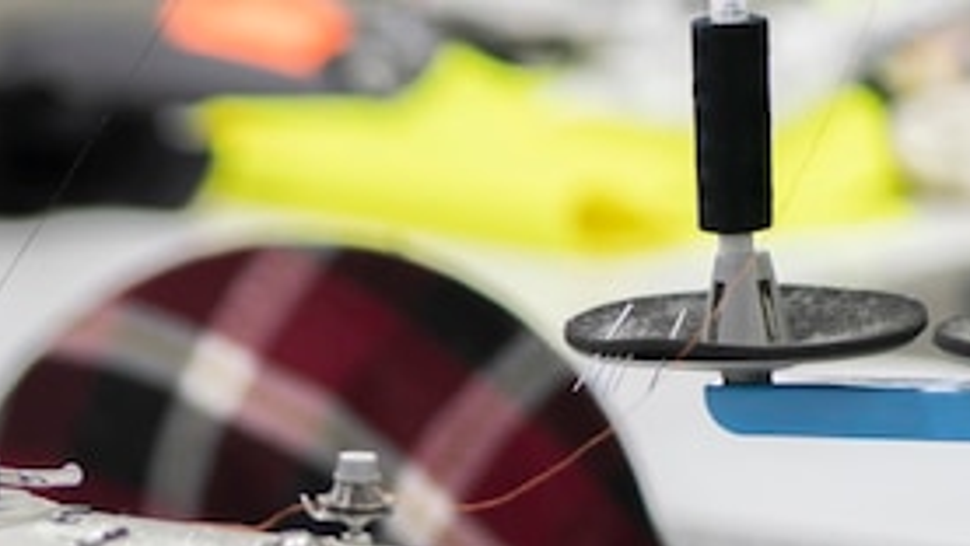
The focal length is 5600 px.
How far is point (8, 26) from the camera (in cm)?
419.9
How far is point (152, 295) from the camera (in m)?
3.618
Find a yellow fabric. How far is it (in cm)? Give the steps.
Location: (530, 159)
Endpoints: (215, 152), (901, 180)
Size in the image = √((901 - 215)² + (180 - 152)²) = 687 px
Actual size ≈ 45.5 cm
Distance = focal length × actual size / size in the image = 5600 × 45.5 / 687 = 370.9 cm
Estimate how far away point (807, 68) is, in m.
3.555
